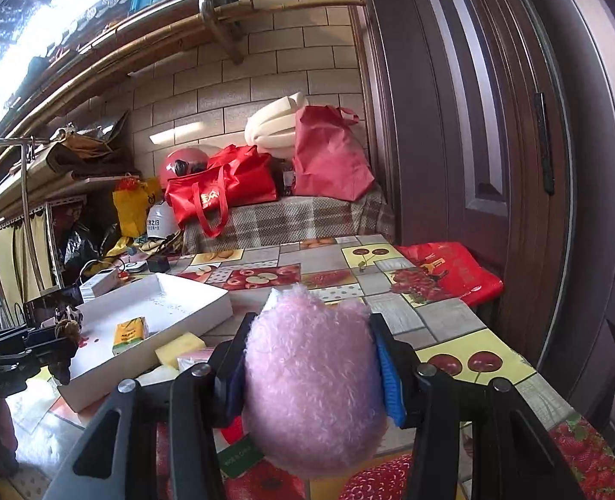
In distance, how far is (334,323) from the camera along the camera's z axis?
0.093m

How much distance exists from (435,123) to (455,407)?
0.921 m

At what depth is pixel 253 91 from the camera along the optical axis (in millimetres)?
1075

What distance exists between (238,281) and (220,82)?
1.063 meters

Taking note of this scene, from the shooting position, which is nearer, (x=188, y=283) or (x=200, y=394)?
(x=200, y=394)

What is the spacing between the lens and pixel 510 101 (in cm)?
37.7

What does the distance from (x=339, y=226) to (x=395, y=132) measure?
368 mm

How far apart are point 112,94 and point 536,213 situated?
194.4 centimetres

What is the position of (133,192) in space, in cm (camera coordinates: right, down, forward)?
(-75.6, -24.8, 94.7)

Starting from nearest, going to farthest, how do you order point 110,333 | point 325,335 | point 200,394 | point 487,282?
point 200,394, point 325,335, point 110,333, point 487,282

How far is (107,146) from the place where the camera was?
94.6 cm

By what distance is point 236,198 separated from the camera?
2.797ft

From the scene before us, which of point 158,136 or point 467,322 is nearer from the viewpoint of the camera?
point 467,322

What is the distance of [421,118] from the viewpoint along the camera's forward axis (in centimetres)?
74.3

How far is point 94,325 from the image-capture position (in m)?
0.363

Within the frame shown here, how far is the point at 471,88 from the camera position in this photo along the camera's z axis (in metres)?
0.526

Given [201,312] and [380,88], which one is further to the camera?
[380,88]

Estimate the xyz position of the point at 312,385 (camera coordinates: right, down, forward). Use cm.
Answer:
(0.1, 4.2, 7.4)

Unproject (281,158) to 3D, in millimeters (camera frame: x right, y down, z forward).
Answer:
(-105, -358, 994)

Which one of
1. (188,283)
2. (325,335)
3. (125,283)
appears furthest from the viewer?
(125,283)

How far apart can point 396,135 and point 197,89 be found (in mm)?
993

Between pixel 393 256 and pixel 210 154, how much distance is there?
863 mm

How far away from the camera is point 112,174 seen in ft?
3.051
